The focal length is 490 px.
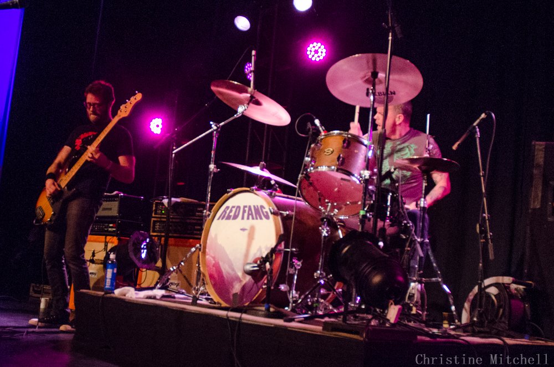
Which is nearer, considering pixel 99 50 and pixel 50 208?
pixel 50 208

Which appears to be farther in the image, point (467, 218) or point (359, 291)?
point (467, 218)

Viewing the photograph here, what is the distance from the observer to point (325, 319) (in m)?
2.97

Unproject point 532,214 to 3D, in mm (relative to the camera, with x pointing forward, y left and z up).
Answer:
(3881, -2031, -245)

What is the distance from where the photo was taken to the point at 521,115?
499 cm

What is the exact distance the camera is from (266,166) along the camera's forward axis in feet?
20.5

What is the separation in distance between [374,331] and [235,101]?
2809 mm

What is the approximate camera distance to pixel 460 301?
200 inches

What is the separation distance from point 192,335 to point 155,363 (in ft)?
1.38

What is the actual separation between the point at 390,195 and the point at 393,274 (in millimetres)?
1177

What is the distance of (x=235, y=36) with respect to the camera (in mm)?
7730

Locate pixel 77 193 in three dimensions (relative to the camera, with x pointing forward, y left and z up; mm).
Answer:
(4500, 1843, -95)

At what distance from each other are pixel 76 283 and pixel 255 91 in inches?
93.4

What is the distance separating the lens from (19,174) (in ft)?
23.4

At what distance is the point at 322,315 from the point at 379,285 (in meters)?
0.42

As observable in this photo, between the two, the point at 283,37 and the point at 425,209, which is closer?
the point at 425,209

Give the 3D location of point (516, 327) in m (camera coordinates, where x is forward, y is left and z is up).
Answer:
(3.62, -1.77, -1.07)

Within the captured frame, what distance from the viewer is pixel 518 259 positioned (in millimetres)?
4785

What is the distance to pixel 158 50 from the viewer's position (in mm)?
7977

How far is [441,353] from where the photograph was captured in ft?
8.09

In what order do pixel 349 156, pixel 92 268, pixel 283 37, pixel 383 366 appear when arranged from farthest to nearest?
1. pixel 283 37
2. pixel 92 268
3. pixel 349 156
4. pixel 383 366

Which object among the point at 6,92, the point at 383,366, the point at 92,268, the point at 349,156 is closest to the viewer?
the point at 383,366

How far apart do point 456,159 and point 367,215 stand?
8.04ft
